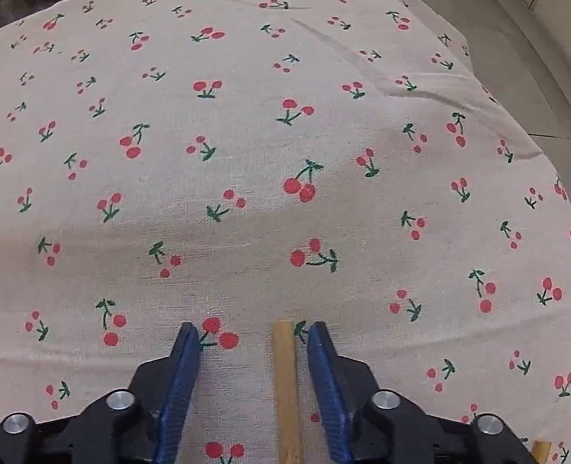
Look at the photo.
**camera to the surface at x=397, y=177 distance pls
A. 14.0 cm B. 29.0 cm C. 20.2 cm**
A. 14.0 cm

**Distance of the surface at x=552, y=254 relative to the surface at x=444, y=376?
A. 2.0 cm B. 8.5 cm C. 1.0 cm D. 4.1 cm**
B. 8.5 cm

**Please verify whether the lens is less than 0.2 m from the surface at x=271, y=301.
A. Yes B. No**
A. Yes

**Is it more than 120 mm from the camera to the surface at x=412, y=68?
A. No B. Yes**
B. Yes

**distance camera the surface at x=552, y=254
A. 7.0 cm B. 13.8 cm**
B. 13.8 cm

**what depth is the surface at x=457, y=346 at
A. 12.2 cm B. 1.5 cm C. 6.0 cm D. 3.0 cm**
A. 12.2 cm

